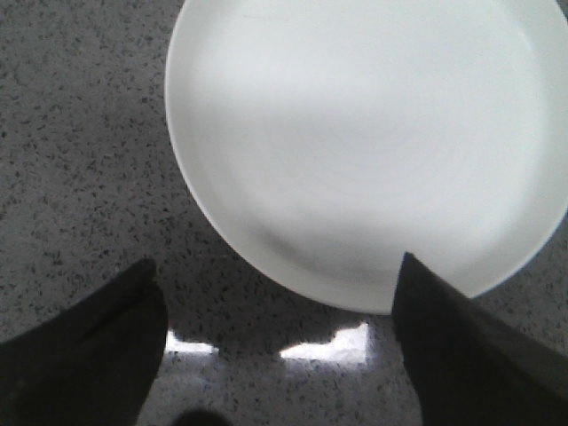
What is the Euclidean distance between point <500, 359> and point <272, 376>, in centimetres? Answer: 13.6 centimetres
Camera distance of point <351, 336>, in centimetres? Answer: 19.4 centimetres
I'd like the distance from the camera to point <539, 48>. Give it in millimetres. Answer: 218 millimetres
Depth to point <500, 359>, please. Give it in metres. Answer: 0.071 metres
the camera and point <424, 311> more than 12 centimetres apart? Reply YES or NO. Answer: NO
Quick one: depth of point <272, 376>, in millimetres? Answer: 190 millimetres
